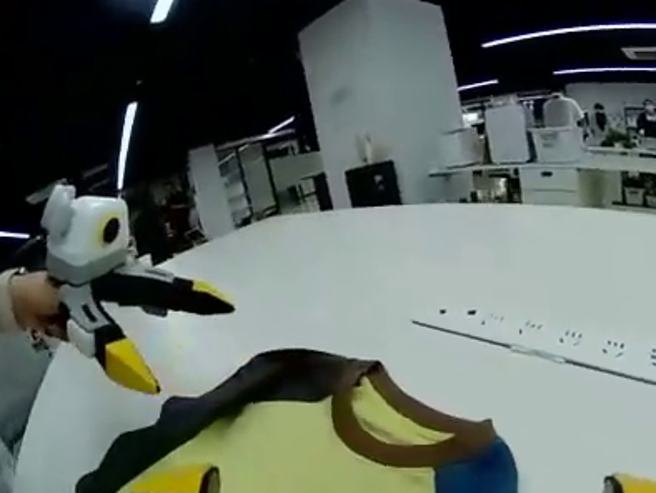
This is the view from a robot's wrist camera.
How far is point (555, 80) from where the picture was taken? 4.52 metres
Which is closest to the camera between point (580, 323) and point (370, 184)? point (580, 323)
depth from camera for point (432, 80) 2.80 metres
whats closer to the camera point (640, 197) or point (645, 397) point (645, 397)
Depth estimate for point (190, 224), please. 5.35 metres
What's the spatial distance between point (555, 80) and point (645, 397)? 6.28 metres
